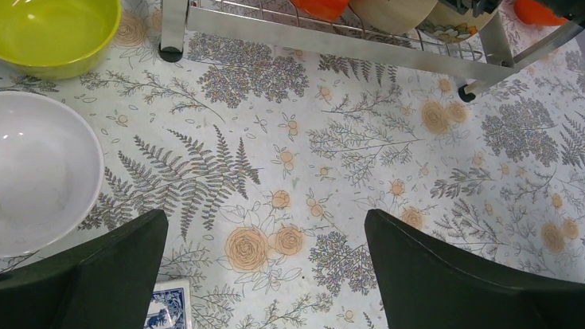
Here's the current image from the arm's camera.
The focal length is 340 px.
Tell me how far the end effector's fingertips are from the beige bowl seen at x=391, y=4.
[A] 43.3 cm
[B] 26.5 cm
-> B
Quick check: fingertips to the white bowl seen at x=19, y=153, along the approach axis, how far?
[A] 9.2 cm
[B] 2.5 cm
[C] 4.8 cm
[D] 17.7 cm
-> A
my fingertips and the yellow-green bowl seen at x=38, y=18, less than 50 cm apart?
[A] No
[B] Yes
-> B
